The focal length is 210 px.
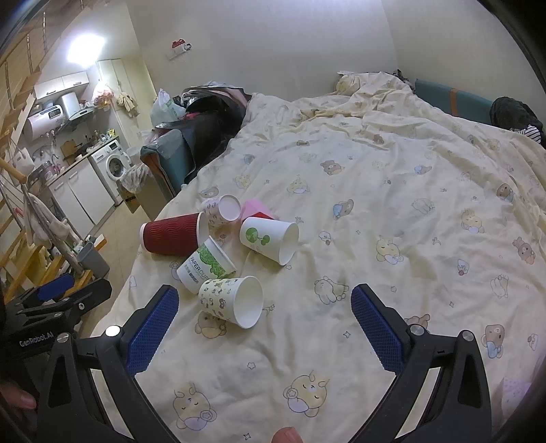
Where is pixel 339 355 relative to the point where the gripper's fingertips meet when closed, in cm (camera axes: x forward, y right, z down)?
(7.7, 8.9, 11.8)

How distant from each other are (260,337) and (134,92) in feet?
12.332

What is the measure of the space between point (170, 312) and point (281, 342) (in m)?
0.186

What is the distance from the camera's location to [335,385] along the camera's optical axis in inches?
6.89

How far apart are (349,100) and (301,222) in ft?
3.363

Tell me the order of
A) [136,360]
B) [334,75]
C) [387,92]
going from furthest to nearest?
[334,75], [387,92], [136,360]

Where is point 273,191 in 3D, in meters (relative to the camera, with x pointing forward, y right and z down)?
(0.513, 0.022, -0.088)

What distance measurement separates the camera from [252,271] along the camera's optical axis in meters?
0.345

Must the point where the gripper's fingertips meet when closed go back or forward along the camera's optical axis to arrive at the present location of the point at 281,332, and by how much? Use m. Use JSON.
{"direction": "forward", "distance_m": 0.120}

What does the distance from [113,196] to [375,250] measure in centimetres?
290.9

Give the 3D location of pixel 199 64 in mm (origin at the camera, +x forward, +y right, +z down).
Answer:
(1244, -519, -1288)

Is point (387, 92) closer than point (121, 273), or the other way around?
point (387, 92)

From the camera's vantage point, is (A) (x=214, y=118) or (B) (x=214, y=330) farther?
(A) (x=214, y=118)

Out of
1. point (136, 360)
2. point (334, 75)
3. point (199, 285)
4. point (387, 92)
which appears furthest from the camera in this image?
point (334, 75)

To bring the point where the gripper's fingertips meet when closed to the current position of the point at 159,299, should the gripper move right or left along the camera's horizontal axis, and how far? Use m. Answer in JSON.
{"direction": "left", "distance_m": 0.054}

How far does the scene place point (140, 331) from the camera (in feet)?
0.227

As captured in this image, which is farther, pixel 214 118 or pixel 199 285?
pixel 214 118

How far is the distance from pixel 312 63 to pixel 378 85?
1.857 ft

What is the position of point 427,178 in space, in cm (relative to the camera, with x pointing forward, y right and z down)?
(38.2, 39.1, -11.6)

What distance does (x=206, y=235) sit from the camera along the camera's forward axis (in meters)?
0.393

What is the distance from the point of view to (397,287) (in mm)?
249

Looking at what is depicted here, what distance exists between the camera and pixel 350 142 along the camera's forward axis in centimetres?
64.0

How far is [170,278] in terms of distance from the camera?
35.9 cm

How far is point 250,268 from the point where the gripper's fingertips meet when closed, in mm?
226

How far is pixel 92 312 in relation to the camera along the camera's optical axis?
1.013m

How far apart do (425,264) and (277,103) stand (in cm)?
118.8

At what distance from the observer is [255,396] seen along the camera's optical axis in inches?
7.26
